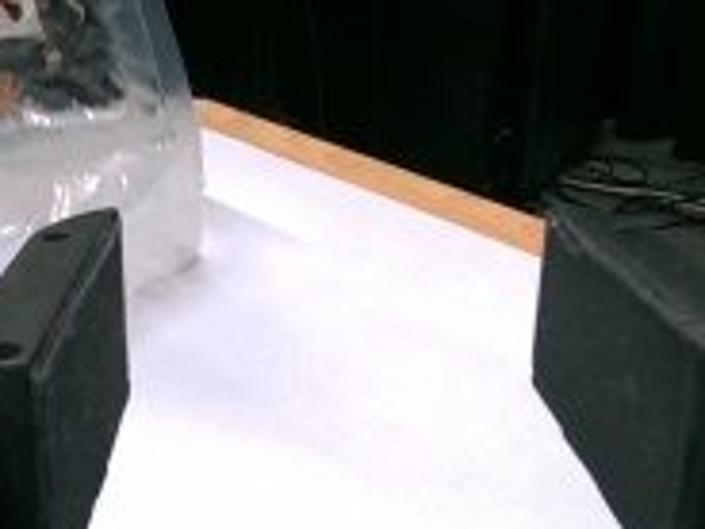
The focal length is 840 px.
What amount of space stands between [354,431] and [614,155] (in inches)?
78.54

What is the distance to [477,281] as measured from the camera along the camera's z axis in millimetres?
499

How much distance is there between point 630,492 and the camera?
8.7 cm

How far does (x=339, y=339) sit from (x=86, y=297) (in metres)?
0.369

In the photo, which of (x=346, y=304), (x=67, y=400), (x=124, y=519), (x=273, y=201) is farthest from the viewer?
(x=273, y=201)

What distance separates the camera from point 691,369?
2.96 inches

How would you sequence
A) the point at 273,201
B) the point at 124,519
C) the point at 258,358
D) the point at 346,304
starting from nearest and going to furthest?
the point at 124,519, the point at 258,358, the point at 346,304, the point at 273,201

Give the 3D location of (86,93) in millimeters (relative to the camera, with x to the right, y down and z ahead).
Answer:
(-102, -65, 306)

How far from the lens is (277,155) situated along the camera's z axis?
2.203 ft

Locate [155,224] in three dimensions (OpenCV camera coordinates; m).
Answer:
(-0.112, -0.023, 0.462)

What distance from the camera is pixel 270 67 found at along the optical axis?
165.2 cm

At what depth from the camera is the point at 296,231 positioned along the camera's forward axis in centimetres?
54.5

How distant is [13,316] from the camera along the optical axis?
0.074 meters

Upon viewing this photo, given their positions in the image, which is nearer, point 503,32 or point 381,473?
point 381,473

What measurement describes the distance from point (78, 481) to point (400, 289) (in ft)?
1.358

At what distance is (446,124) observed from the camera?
180.7 cm

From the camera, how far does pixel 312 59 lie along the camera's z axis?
5.619 ft

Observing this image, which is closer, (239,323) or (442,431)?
(442,431)

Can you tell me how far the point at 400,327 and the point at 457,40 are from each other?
1.344 meters

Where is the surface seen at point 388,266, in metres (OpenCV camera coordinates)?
(0.020, 0.001, 0.511)

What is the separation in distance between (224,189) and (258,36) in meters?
1.077

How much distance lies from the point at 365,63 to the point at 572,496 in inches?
61.41

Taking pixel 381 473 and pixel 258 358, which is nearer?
pixel 381 473
